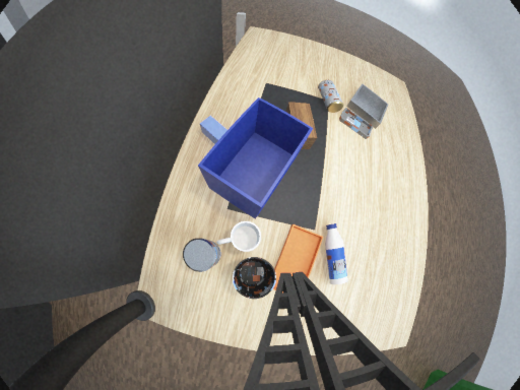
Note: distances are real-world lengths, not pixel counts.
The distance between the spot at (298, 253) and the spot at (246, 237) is 148mm.
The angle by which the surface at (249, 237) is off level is 1 deg.
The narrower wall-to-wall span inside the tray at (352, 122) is 58mm.
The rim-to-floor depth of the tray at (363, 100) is 33mm.
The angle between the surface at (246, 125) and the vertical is 0 deg.
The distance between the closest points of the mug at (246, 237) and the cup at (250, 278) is 14mm.
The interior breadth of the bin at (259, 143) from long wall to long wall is 144mm.
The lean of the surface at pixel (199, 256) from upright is 90 deg.
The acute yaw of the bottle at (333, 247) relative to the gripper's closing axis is 84 deg.
